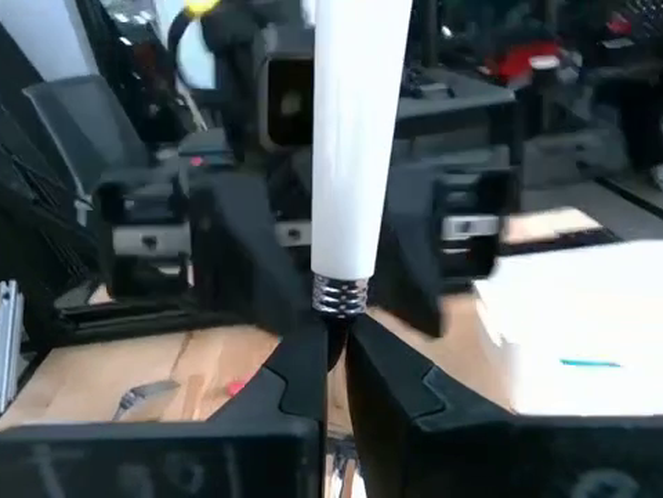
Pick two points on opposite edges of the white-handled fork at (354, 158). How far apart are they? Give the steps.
Physical span ≈ 1.5 cm
Opposite edges: (312, 157), (389, 159)
Apparent span = sqrt((389 - 312)^2 + (159 - 157)^2) = 77 px
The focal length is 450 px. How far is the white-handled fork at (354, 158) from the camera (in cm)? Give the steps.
Depth = focal length * physical span / apparent span = 450 * 1.5 / 77 = 8.8 cm
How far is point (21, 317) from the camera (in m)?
0.545
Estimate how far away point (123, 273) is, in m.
0.194
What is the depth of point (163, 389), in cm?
48.4
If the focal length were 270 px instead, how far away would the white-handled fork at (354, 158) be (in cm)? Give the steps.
Depth = focal length * physical span / apparent span = 270 * 1.5 / 77 = 5.3 cm
